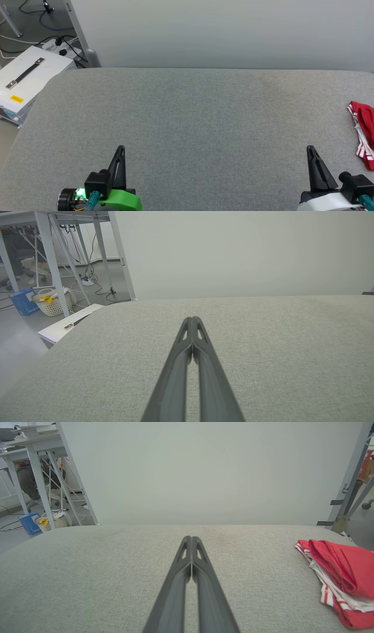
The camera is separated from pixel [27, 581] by 278 millimeters.
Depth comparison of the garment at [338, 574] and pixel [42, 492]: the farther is pixel [42, 492].
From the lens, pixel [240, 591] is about 229 millimeters away.
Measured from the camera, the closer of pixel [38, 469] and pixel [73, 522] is pixel [38, 469].
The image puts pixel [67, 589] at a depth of 253 millimeters.
